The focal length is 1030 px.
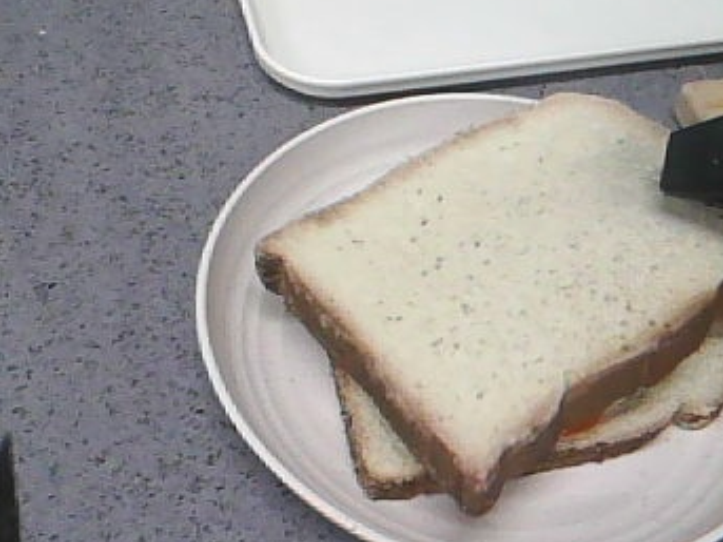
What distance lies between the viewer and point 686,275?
30.7 centimetres

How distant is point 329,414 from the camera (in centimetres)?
32.6

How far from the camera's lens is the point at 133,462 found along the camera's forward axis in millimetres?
315

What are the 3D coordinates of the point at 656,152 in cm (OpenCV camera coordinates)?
(9.7, -3.9, 34.0)

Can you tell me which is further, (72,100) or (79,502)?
(72,100)

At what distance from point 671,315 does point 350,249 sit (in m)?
0.10

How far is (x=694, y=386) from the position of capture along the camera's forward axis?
32.4 cm

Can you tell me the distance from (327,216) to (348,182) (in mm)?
59

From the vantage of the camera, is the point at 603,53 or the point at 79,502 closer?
the point at 79,502

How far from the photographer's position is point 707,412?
1.058 feet

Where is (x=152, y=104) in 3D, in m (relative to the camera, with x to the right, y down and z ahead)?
(-0.085, -0.068, 0.423)

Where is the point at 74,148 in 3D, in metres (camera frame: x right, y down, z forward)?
(-0.111, -0.047, 0.404)

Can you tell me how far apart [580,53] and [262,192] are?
0.549ft

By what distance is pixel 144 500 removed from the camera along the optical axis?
30.7cm

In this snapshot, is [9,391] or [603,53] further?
[603,53]

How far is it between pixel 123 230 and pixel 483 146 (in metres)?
0.13

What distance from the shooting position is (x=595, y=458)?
317mm

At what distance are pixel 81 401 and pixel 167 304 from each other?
4.6 cm

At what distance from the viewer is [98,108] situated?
419 millimetres

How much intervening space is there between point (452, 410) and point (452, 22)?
9.63 inches

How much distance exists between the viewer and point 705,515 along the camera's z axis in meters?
0.30

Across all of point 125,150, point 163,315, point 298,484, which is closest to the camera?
point 298,484

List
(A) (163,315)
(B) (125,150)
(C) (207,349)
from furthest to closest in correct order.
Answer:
(B) (125,150) > (A) (163,315) > (C) (207,349)
